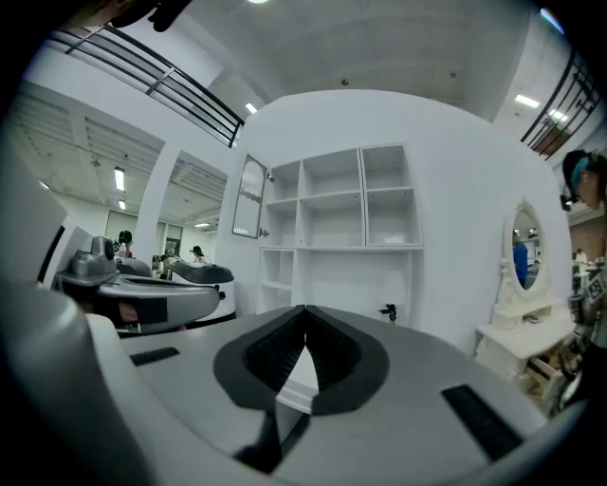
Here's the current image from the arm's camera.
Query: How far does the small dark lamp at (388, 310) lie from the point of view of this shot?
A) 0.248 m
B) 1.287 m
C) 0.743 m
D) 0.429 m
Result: C
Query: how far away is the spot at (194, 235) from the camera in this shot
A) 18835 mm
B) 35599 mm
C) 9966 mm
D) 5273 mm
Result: D
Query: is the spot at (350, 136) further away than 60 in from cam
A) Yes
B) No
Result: B
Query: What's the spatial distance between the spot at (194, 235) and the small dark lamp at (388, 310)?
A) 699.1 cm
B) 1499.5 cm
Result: A
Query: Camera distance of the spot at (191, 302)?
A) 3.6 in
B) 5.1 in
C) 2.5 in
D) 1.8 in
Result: A
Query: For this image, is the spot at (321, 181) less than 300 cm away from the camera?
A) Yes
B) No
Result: A
